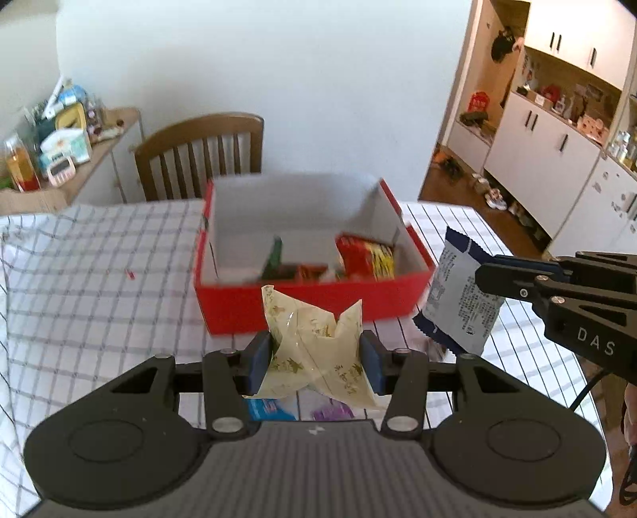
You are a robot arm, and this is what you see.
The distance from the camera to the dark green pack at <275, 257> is 37.6 cm.
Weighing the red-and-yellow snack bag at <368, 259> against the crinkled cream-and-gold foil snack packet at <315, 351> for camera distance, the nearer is the crinkled cream-and-gold foil snack packet.
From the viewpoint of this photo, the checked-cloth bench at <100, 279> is 39.5 cm away.
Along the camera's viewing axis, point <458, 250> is 18.9 cm out.
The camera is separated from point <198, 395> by 30.4 cm.
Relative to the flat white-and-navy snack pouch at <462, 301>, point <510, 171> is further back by 181.8 cm.
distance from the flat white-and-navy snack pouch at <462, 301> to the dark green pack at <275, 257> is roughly 24.4 cm
